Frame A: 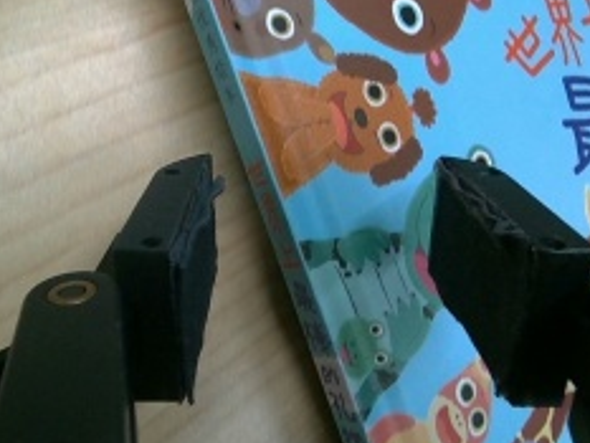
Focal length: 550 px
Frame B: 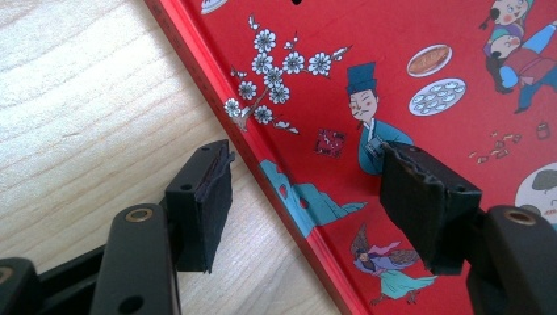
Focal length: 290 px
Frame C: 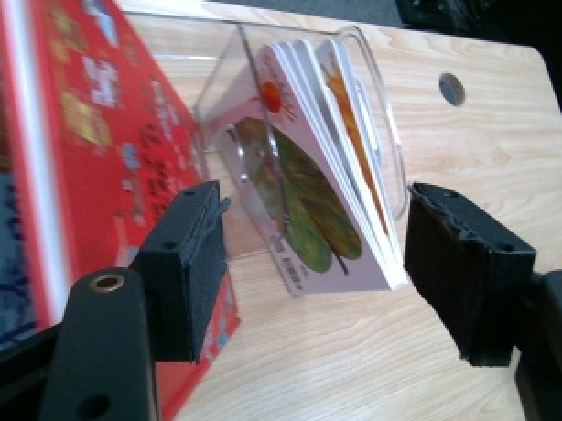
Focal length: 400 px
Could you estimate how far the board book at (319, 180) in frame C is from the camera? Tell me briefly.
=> Somewhere near 26.8 cm.
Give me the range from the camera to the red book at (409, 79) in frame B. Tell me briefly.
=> The camera is 8.7 cm from the red book at (409, 79) in frame B.
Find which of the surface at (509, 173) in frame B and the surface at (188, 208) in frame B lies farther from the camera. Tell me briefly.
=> It's the surface at (509, 173) in frame B.
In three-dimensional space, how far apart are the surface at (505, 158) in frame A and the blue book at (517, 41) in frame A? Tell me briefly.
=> ~3.6 cm
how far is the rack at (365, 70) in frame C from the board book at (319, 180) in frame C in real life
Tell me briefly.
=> roughly 8.3 cm
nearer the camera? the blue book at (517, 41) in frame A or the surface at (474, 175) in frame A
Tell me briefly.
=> The nearer one is the surface at (474, 175) in frame A.
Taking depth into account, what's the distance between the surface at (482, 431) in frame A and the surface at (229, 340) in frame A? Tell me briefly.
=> 5.8 cm
